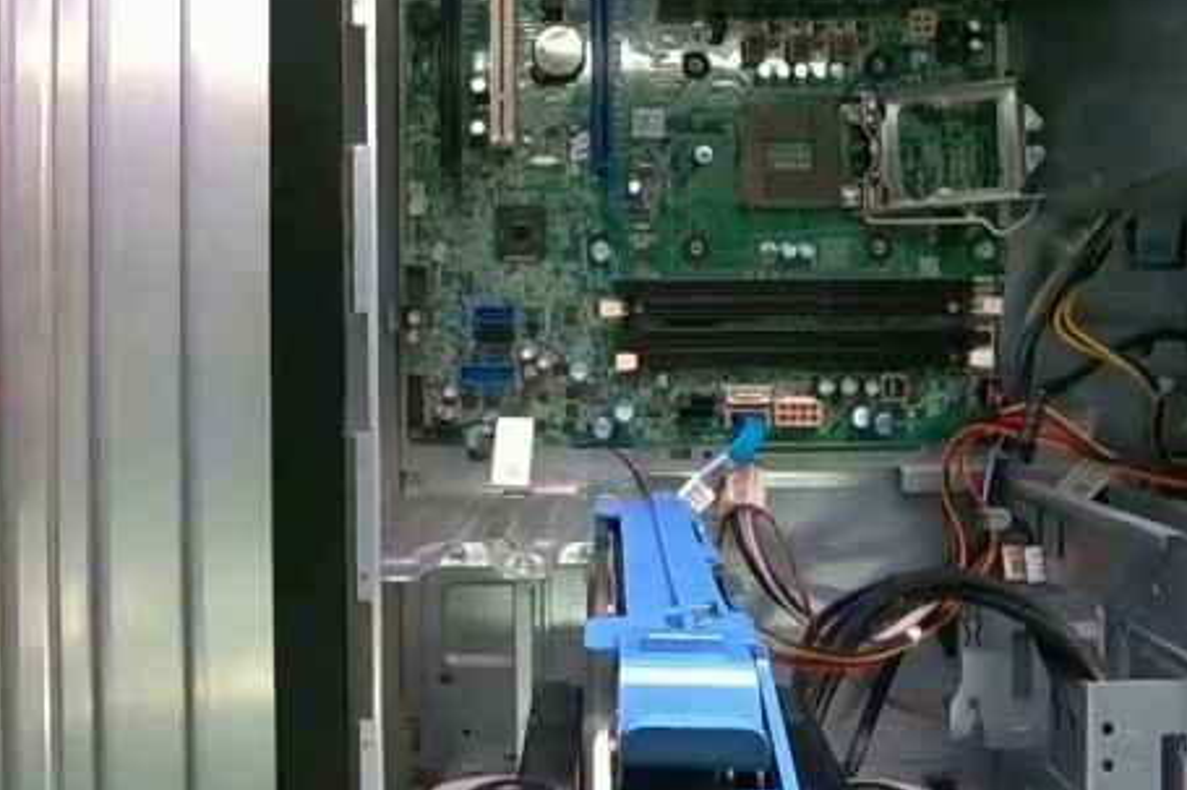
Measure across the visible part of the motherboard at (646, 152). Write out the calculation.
Physical size ≈ 24.8 cm
Edges: (405, 152), (1034, 152)
Size in pixels = 1034 - 405 = 629 px
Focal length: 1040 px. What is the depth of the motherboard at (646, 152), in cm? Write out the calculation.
Depth = focal length * physical size / size in pixels = 1040 * 24.8 / 629 = 41.0 cm
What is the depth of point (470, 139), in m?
0.418
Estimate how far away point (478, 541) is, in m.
0.309
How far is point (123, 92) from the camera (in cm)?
44.0
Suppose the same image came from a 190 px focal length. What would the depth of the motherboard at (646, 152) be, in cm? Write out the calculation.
Depth = focal length * physical size / size in pixels = 190 * 24.8 / 629 = 7.5 cm
